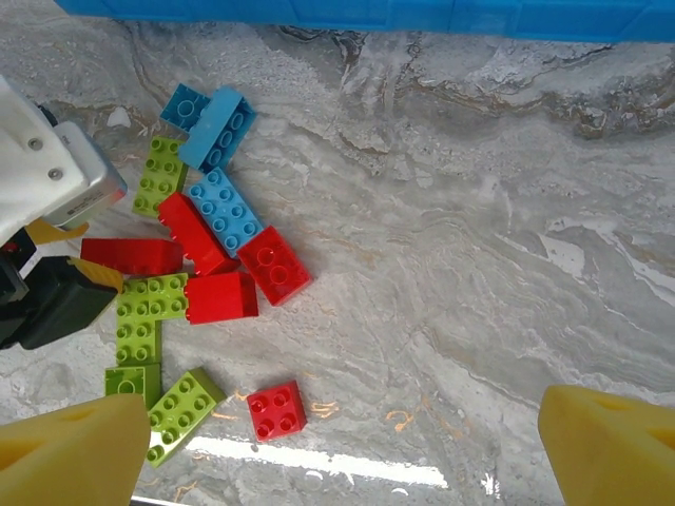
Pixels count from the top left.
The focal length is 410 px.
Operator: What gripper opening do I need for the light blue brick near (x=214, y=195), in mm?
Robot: Somewhere near 32 millimetres.
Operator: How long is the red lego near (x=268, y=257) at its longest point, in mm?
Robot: Probably 48 millimetres.
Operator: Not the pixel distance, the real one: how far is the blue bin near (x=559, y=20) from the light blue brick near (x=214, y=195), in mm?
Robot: Just about 259 millimetres.
